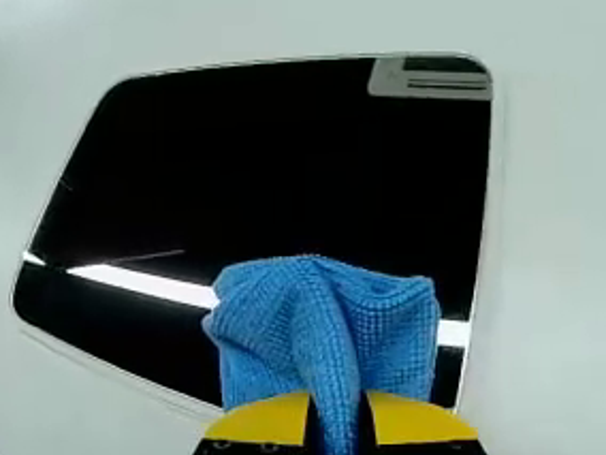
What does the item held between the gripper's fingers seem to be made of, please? Soft, textured fabric
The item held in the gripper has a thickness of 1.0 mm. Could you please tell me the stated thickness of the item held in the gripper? 1.0 mm
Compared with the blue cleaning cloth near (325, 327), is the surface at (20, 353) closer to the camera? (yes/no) no
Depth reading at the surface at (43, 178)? about 261 millimeters
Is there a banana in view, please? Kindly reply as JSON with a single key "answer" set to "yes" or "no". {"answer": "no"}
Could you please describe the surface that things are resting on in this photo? They are on a plain, pale, smooth surface.
